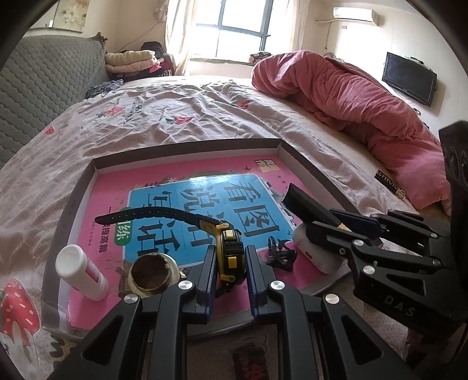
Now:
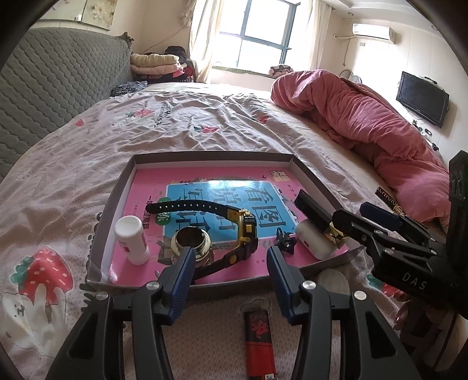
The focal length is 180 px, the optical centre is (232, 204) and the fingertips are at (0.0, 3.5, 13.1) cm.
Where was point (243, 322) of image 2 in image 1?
[233, 364]
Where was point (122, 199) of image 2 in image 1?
[79, 215]
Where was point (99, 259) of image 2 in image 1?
[54, 297]
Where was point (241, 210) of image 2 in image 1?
[219, 224]
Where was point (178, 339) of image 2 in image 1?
out of view
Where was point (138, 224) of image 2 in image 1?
[79, 256]
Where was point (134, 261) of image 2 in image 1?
[92, 297]
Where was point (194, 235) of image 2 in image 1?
[153, 267]
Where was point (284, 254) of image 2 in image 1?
[280, 272]
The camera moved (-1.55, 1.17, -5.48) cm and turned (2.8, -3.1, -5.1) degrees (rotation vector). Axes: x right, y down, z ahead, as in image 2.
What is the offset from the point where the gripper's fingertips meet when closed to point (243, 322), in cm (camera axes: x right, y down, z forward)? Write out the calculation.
In image 1: (233, 364)
Lens distortion: too large to triangulate
Depth by eye ≈ 13.9 cm
Right of the camera ≈ 1.0 cm
Down from the camera ≈ 10.7 cm
From the fingertips = (right, down, depth) - fingertips = (1.0, 10.7, 13.9) - (0.0, 3.5, 13.1) = (1.0, 7.2, 0.8) cm
Would the fingertips close on that exact spot? no
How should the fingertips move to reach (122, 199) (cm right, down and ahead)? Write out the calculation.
In image 1: (79, 215)
Lens distortion: too large to triangulate
Depth by eye ≈ 20.9 cm
Right of the camera ≈ -14.8 cm
Down from the camera ≈ -0.7 cm
From the fingertips = (right, down, depth) - fingertips = (-14.8, -0.7, 20.9) - (0.0, 3.5, 13.1) = (-14.8, -4.2, 7.8) cm
Would the fingertips close on that exact spot? no
